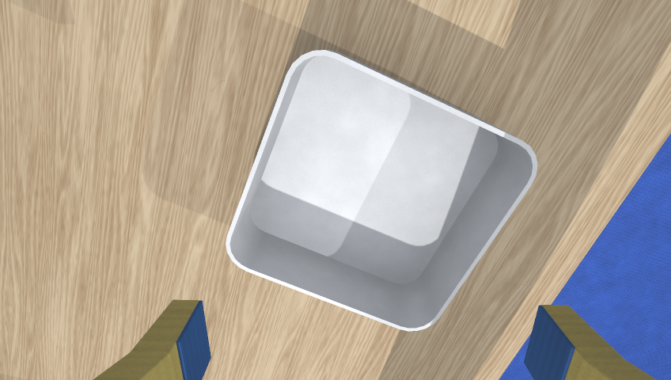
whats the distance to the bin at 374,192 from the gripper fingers 16.9 centimeters.
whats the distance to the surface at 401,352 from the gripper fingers 25.4 centimeters.
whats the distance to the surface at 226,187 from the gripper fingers 19.9 centimeters.
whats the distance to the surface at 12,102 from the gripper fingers 30.8 centimeters.
